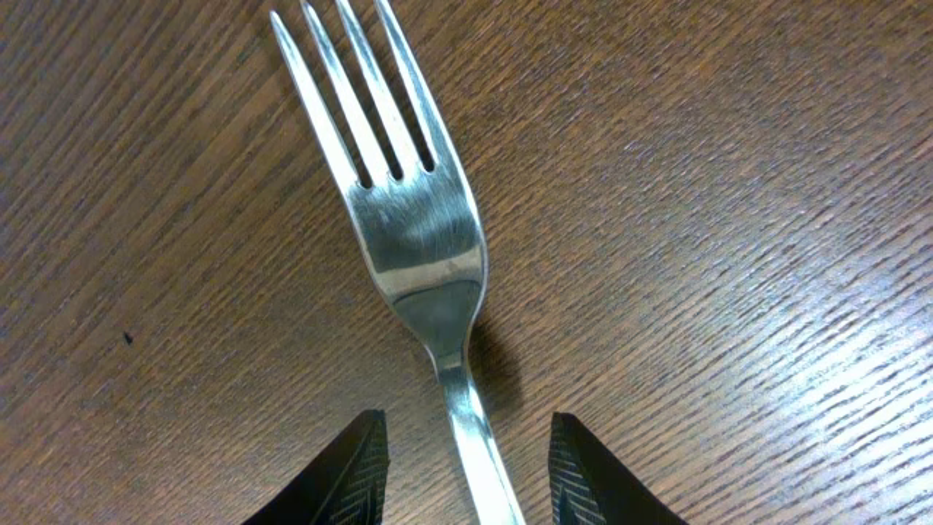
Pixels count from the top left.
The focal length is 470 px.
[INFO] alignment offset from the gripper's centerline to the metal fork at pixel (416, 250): Left: 1.0 centimeters, up: 3.0 centimeters.
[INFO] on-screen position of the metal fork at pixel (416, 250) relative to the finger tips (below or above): Above.
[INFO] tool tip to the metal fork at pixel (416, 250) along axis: 2.3 centimeters.
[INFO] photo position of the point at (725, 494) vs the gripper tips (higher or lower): Lower.
